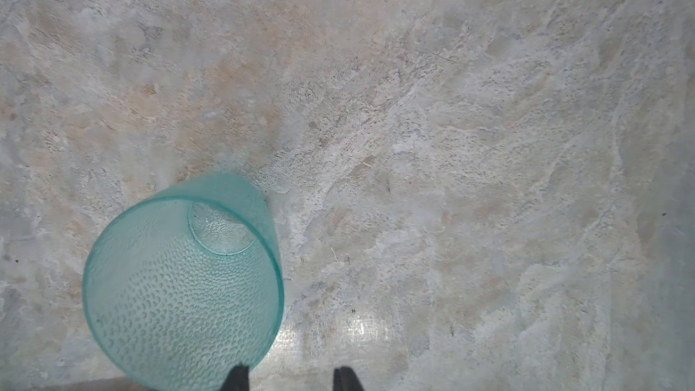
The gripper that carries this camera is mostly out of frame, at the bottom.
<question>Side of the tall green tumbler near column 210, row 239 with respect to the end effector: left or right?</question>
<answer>left</answer>
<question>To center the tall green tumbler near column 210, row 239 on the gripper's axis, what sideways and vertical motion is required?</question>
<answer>left by 6.4 cm, down by 6.2 cm</answer>
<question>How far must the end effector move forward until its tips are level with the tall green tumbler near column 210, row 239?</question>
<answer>15.2 cm</answer>
